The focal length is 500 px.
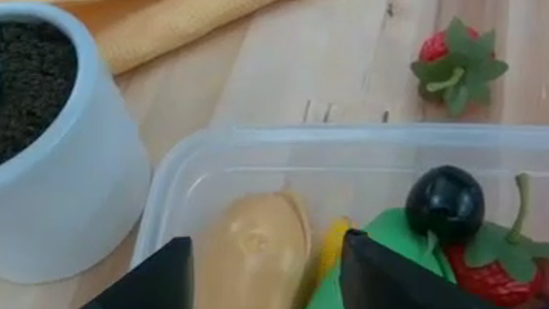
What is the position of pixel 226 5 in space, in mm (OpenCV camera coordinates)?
(-28, -84, 281)

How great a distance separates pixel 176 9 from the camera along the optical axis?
281 millimetres

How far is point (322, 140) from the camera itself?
173 millimetres

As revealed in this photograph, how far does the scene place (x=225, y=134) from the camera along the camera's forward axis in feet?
0.584

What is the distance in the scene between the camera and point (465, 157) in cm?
17.1

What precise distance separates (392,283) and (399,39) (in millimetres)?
211

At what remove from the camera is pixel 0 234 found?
6.55 inches

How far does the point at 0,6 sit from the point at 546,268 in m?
0.224

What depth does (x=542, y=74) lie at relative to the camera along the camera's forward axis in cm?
25.1

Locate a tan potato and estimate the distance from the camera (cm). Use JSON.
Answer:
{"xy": [249, 268], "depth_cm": 16.2}

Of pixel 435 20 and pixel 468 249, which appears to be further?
pixel 435 20

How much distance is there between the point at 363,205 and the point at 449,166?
3.3 cm

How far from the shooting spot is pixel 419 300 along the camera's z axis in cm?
7.4

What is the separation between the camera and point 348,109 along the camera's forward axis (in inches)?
9.71

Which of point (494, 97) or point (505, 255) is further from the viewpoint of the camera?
point (494, 97)

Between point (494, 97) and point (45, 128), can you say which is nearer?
point (45, 128)

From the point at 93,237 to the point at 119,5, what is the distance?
5.77 inches

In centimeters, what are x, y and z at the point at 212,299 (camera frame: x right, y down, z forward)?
(-2.0, 4.7, 16.0)
